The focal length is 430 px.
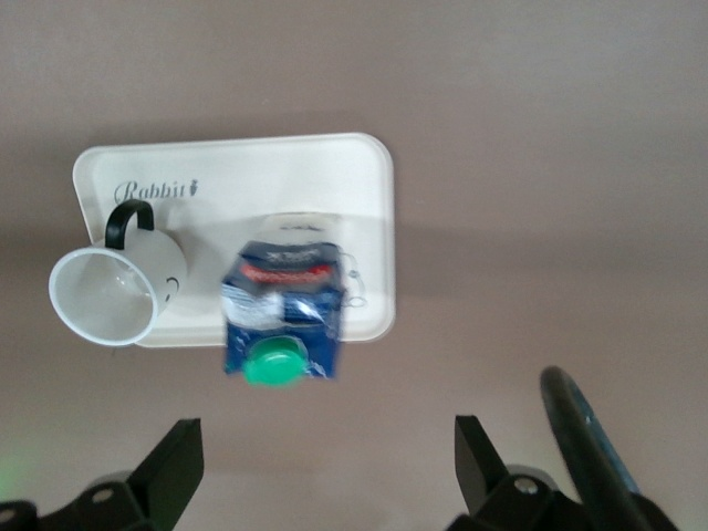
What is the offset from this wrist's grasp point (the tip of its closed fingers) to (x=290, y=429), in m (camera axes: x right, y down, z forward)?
(-0.074, 0.148, 0.382)

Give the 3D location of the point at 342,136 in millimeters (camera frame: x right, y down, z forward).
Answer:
(-13, -122, 400)

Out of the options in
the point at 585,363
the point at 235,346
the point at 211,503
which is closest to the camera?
the point at 235,346

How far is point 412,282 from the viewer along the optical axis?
46.1 cm

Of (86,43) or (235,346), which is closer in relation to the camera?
(235,346)

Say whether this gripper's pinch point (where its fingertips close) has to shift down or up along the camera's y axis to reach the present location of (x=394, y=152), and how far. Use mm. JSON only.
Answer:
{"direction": "up", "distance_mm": 170}

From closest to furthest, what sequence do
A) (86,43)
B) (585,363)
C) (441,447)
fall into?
(86,43) < (585,363) < (441,447)

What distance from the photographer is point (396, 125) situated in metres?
0.399

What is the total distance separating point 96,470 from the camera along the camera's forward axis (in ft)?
1.930

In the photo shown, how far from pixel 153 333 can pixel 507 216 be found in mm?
414

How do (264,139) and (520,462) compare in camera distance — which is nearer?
(264,139)

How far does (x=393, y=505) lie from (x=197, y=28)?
617mm

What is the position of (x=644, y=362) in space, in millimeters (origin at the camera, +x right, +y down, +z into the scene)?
(334, 110, 492)

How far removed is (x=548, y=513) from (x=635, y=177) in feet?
1.360

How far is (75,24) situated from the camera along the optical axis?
1.226 ft

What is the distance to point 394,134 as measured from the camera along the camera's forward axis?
0.402 m

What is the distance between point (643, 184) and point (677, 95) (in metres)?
0.081

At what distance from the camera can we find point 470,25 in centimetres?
36.6

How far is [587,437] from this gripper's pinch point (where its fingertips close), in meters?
0.093

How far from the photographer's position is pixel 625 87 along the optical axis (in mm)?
381

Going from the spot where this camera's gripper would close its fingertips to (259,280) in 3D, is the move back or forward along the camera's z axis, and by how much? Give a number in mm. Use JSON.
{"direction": "forward", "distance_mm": 181}

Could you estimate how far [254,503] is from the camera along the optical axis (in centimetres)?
60.3

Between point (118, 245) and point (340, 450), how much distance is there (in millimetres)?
370

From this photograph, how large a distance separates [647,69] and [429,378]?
377 millimetres

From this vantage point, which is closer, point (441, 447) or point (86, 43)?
point (86, 43)

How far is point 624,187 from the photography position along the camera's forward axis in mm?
415

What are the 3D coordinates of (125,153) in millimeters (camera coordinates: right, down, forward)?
(-225, -111, 413)
